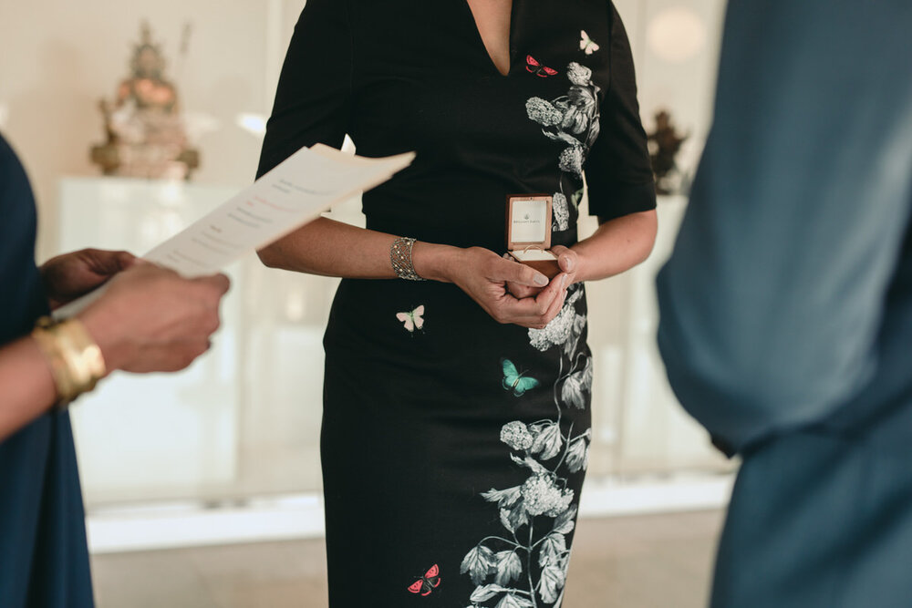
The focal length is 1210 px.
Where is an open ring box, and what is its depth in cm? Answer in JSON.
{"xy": [531, 232], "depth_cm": 148.9}
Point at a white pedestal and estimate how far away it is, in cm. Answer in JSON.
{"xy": [157, 405], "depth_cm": 313.4}
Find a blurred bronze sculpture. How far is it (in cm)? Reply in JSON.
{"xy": [146, 121], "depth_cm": 313.0}
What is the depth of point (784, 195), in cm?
89.1
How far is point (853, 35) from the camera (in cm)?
87.8
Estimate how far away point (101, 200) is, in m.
3.053
